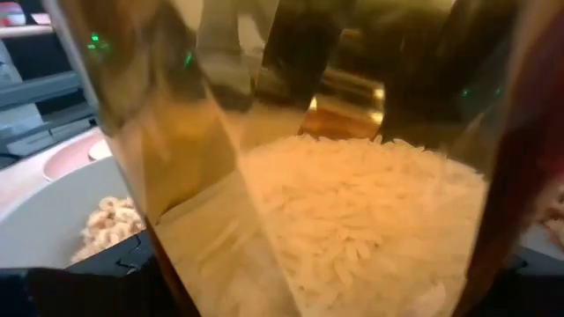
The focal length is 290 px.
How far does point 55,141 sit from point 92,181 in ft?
1.10

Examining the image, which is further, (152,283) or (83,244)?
(83,244)

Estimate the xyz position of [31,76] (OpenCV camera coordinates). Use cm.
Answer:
(-187.9, -63.8, 214.1)

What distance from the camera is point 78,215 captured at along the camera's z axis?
232mm

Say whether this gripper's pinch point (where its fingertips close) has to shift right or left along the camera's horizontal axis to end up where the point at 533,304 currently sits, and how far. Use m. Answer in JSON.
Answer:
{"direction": "right", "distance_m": 0.038}

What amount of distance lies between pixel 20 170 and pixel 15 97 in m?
2.25

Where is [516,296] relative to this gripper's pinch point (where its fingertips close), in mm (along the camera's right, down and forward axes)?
(38, 9, -51)

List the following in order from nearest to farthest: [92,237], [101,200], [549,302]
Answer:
[549,302] < [92,237] < [101,200]

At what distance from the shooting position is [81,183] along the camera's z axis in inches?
9.43

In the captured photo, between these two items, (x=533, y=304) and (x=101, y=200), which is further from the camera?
(x=101, y=200)

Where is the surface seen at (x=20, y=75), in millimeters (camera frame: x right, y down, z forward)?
(-1917, -631, 2096)

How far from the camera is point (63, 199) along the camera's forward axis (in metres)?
0.23

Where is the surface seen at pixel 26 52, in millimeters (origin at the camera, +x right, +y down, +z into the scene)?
(-1858, -794, 2081)

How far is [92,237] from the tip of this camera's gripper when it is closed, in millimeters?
182

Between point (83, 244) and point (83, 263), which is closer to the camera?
point (83, 263)

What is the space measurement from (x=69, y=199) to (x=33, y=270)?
23.7cm

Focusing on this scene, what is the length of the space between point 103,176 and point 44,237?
63mm

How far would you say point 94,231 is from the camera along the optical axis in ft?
0.69

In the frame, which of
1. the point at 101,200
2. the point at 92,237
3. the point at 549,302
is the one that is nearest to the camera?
the point at 549,302

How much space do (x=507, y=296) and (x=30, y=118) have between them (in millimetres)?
2847

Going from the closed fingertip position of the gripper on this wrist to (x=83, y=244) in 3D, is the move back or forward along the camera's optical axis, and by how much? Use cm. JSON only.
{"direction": "forward", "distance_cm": 10.7}

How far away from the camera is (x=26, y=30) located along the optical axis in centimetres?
204.4

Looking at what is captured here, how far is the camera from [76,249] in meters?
0.21

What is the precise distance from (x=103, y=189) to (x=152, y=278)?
0.737 ft

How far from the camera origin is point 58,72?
88.34 inches

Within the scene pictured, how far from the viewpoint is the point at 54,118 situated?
227.1 cm

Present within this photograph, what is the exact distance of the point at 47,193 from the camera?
0.717 feet
